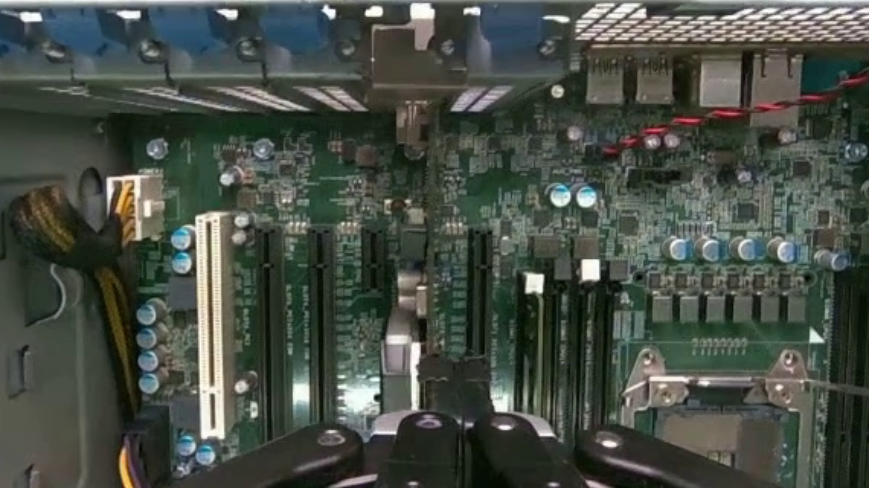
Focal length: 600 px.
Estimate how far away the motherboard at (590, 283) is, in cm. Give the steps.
Physical size ≈ 27.6 cm
Edge pixels: (139, 269), (836, 291)
Size in pixels = √((836 − 139)² + (291 − 269)²) = 697 px
Distance from the camera = focal length × physical size ÷ size in pixels = 600 × 27.6 ÷ 697 = 23.8 cm
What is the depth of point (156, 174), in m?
0.232
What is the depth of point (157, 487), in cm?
22.7
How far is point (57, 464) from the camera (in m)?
0.200
